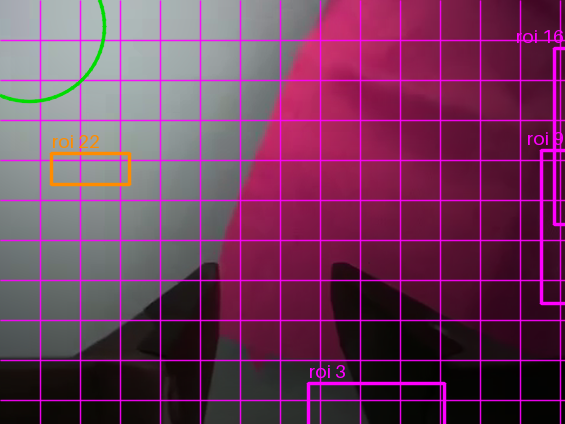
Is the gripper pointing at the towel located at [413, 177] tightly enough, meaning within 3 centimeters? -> Nope.
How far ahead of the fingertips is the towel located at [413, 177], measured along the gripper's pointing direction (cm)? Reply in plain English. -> 5.3 centimeters more.
